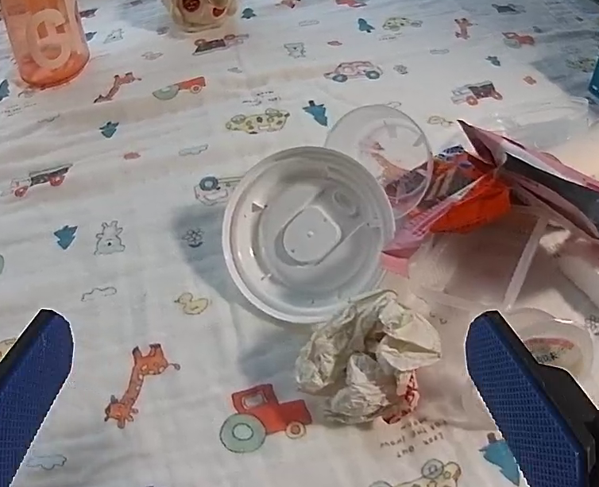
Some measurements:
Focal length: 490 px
> depth from camera for the spot at pixel (53, 109)
(in cm)
~37.6 cm
> depth from camera for the spot at pixel (139, 258)
(in cm)
~28.9 cm
> depth from camera for the spot at pixel (335, 383)
(in cm)
~22.0 cm
> depth from camera for the spot at pixel (94, 484)
(in cm)
~20.4 cm
> depth from camera for the spot at pixel (465, 253)
(in cm)
~29.9 cm
